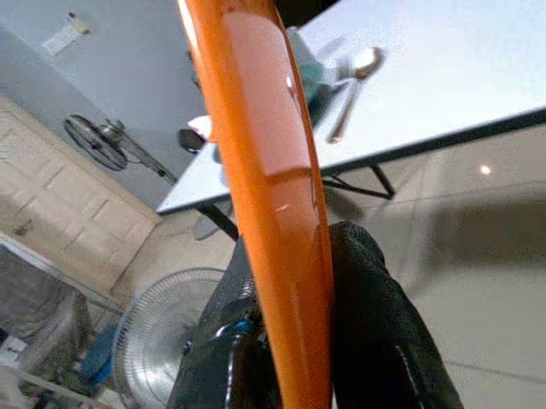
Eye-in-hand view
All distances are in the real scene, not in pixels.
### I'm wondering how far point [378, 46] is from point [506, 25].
0.220 m

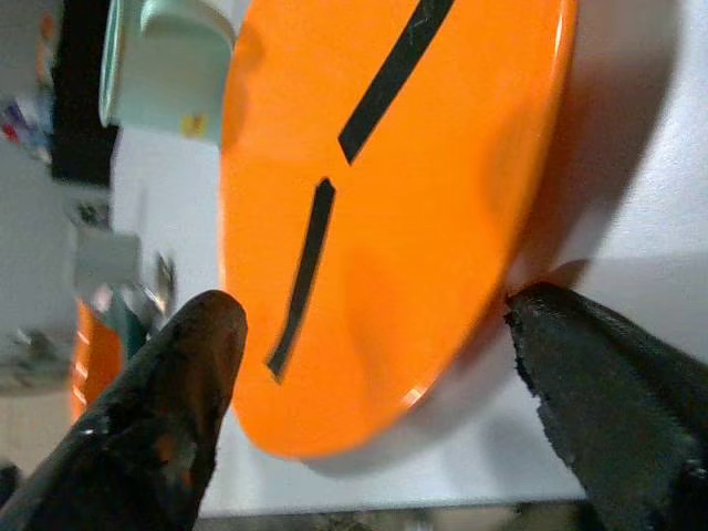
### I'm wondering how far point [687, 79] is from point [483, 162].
0.037 m

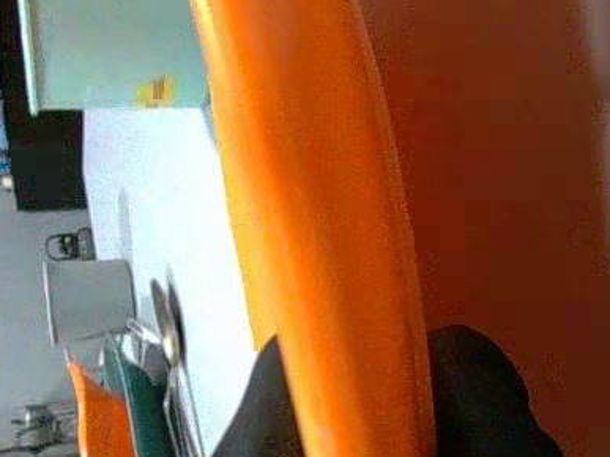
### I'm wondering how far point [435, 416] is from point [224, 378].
0.269 m

